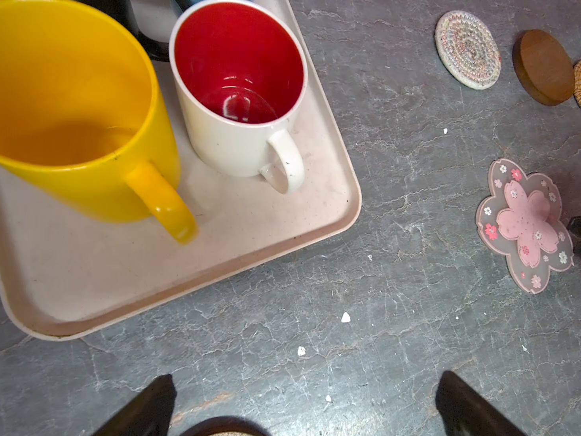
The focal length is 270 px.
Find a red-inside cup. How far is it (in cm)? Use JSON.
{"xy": [236, 52], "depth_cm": 20.3}
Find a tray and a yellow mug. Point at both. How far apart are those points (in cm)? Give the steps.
Tray: pixel (80, 271), depth ≈ 18.9 cm
Yellow mug: pixel (43, 83), depth ≈ 15.0 cm
Offset across the image ≈ 10.4 cm
Depth offset = 18.9 - 15.0 = 3.9 cm
Straight-line distance = sqrt(offset across the image^2 + depth offset^2) = sqrt(10.4^2 + 3.9^2) = 11.1 cm
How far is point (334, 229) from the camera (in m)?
0.248
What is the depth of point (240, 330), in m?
0.216
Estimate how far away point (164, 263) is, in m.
0.206
